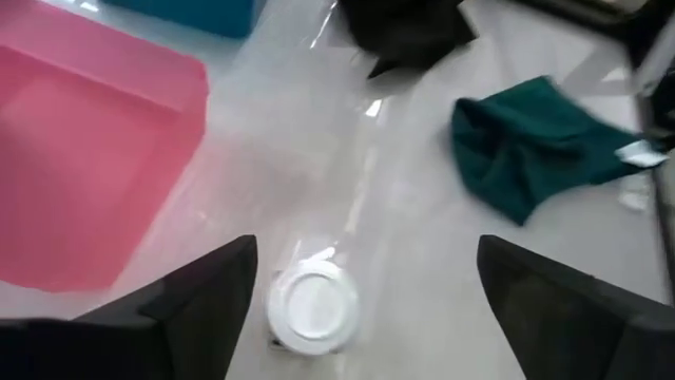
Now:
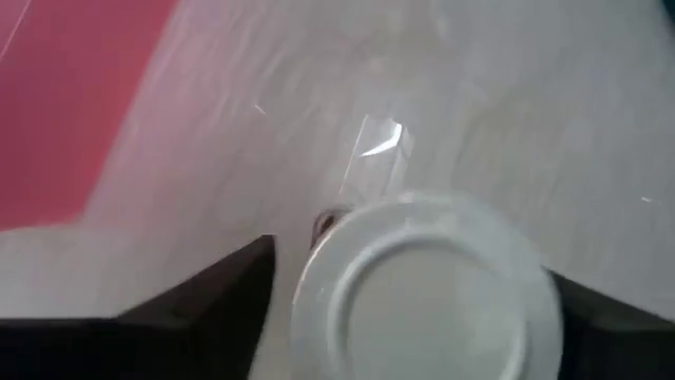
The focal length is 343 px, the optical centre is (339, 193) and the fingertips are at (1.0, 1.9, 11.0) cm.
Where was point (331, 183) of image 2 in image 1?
[278, 265]
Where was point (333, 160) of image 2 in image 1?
[279, 258]
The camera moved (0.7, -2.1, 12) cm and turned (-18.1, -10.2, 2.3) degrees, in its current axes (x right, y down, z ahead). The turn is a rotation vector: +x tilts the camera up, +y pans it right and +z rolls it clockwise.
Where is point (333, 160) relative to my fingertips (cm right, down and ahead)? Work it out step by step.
Match in image 1: (279, 258)
Lens distortion: small, but the parallax is too slight for a reliable depth
Estimated depth ≈ 17.1 cm
Right of the camera = (x - centre x) × depth / focal length = (333 - 339) × 17.1 / 343 = -0.3 cm
Down from the camera = (y - centre y) × depth / focal length = (160 - 193) × 17.1 / 343 = -1.6 cm
Offset = (right, down, depth) - fingertips = (-0.3, -1.6, 17.1) - (1.0, 1.9, 11.0) = (-1.3, -3.5, 6.1) cm
Would the fingertips close on that exact spot? no
